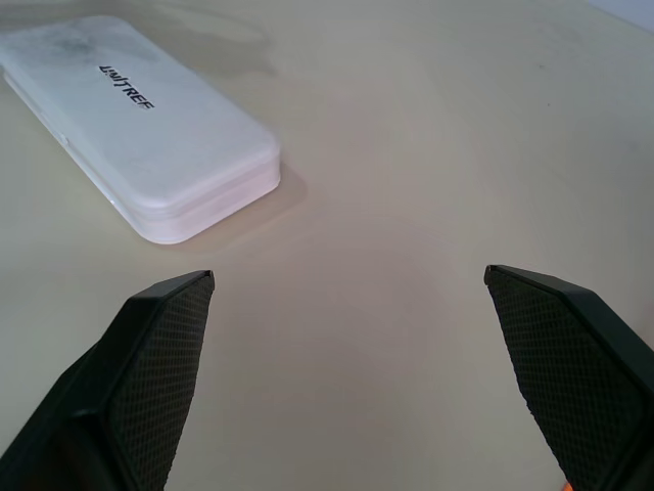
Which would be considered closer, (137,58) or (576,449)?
(576,449)

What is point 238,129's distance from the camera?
193 millimetres

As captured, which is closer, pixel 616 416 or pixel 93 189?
pixel 616 416

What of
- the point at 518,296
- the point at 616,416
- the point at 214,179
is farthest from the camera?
the point at 214,179

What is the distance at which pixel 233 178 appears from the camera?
18.3 cm

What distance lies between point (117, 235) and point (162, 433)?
0.477 feet

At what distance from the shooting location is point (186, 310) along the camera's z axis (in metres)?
0.084

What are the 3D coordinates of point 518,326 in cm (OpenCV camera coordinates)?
(4.2, 1.8, 8.6)

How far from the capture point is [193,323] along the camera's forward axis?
3.43 inches

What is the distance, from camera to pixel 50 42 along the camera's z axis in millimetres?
219

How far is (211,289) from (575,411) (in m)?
0.080

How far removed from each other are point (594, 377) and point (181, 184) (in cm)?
15.5

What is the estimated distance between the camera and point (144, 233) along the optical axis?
0.599ft

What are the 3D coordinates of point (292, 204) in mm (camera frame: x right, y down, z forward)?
(-16, -22, 220)

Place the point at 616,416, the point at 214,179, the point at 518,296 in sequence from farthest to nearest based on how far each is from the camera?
the point at 214,179 > the point at 518,296 > the point at 616,416

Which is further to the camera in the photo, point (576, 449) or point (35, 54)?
point (35, 54)

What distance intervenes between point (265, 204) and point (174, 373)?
151 mm

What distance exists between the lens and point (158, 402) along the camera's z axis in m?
0.068

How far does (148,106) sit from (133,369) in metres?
0.170

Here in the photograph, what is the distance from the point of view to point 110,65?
21.3cm

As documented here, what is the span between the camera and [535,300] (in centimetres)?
8.0

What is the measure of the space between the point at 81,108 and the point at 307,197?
0.118 metres

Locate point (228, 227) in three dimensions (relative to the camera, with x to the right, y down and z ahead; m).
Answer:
(-0.048, -0.009, 0.206)
